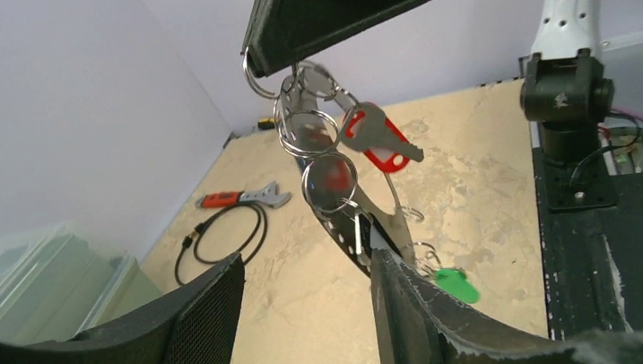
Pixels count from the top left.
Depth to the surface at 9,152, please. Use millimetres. Depth: 635 millimetres.
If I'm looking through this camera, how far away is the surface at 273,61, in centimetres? The surface at 273,61 sits about 14.0 centimetres away.
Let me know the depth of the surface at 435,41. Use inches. 29.4 inches from the camera.
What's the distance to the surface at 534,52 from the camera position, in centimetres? About 42.7 centimetres from the camera.
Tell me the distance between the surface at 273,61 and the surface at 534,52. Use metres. Around 0.400 metres.
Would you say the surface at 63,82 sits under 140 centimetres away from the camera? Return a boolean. true
